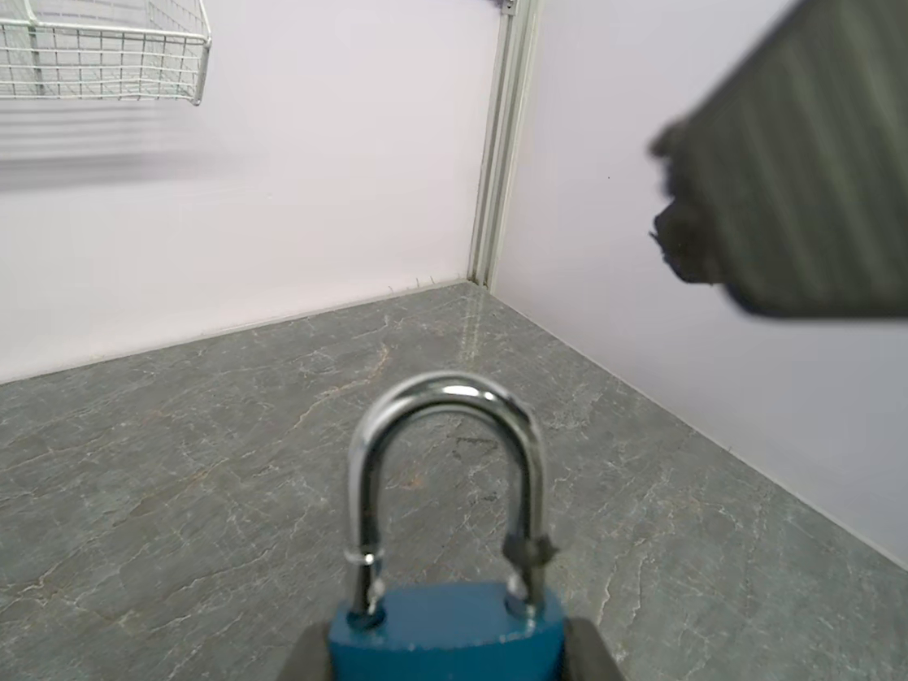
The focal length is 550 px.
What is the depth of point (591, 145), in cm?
69.2
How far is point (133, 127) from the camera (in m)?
0.544
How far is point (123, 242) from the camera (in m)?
0.576
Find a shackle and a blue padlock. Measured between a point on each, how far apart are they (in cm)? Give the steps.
Shackle: pixel (436, 392), depth ≈ 8.6 cm
Blue padlock: pixel (446, 657), depth ≈ 8.2 cm
Offset in the image plane ≈ 3.7 cm
Depth offset = 8.6 - 8.2 = 0.4 cm
Distance = √(offset in the image plane² + depth offset²) = √(3.7² + 0.4²) = 3.7 cm
